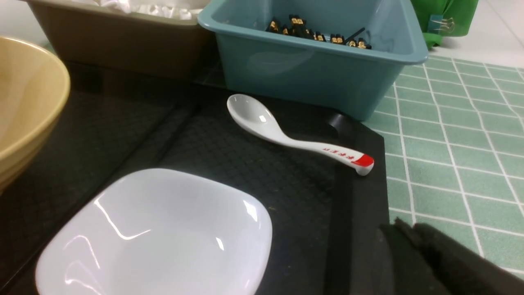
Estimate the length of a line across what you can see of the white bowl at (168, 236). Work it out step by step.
Actual size ≈ 13.4 cm
Edge pixels: (59, 231), (272, 231)
Size in the image = 272 − 59 = 213 px
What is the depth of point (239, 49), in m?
0.380
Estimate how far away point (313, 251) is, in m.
0.269
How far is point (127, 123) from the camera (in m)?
0.379
